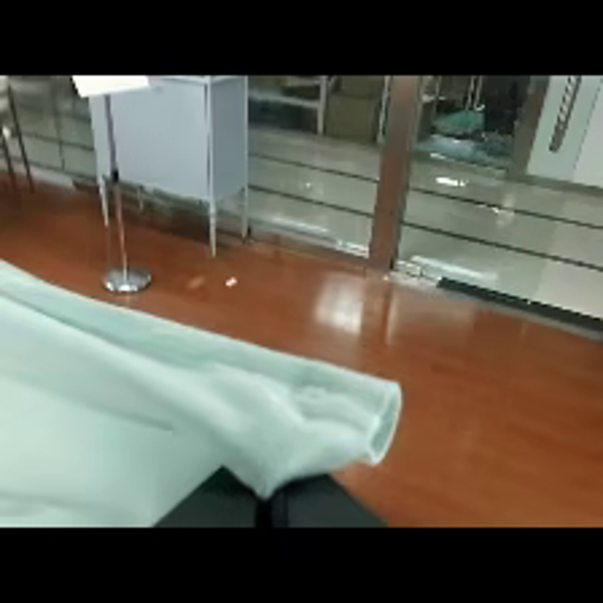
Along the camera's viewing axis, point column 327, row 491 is 5.9 inches out.
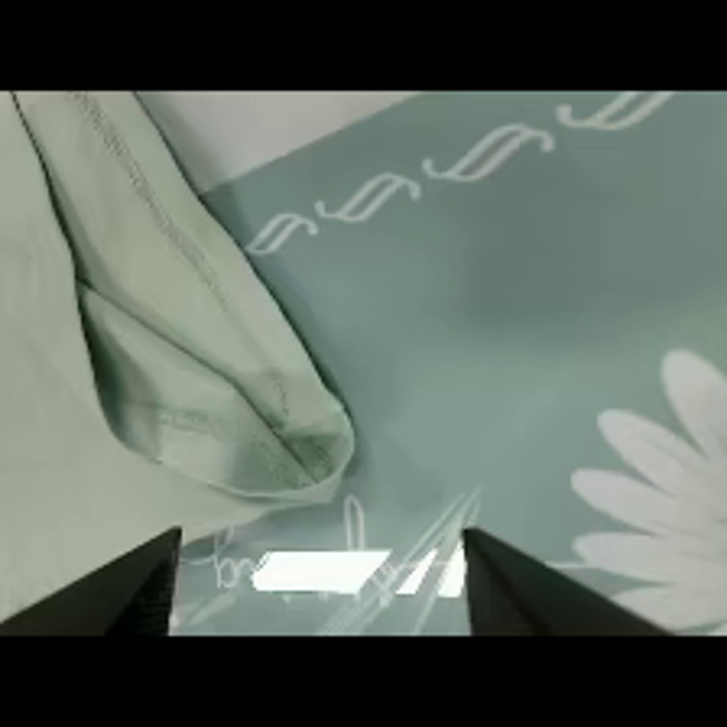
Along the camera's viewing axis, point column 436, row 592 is 9.7 inches out.
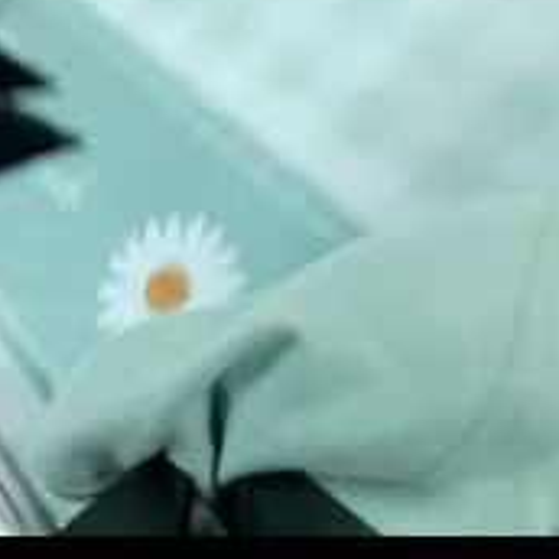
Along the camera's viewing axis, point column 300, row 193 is 22.0 inches out.
